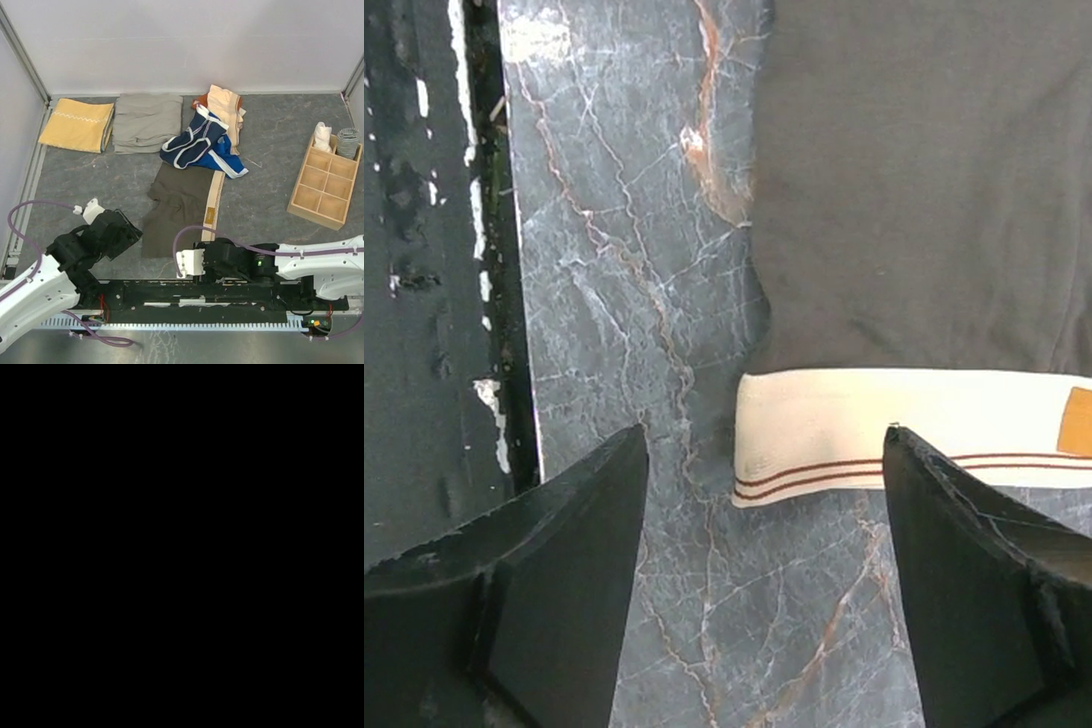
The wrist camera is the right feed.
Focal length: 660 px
**How far does the arm still need to advance before the fingertips are even with the waistband at (981,432)? Tell me briefly.**
About 1.3 inches along the axis.

**quick check: the waistband at (981,432) left or right of the tool tip
Tell me briefly.**
Right.

